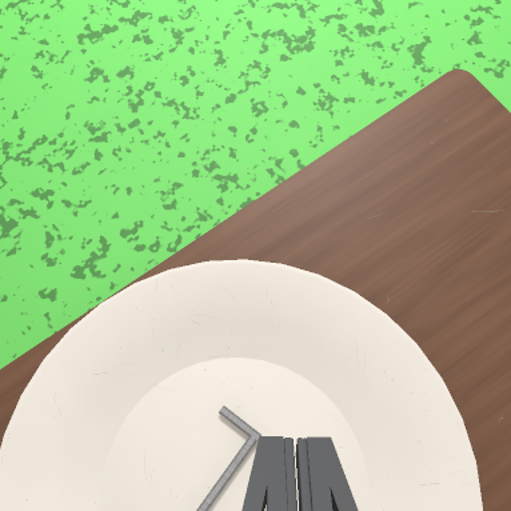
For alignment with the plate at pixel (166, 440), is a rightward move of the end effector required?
no
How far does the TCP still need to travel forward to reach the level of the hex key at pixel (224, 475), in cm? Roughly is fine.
about 14 cm
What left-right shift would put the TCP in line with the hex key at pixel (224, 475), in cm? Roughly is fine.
left by 2 cm
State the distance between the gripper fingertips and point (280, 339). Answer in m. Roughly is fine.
about 0.27 m
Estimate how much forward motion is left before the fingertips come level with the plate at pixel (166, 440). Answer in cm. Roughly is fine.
about 16 cm
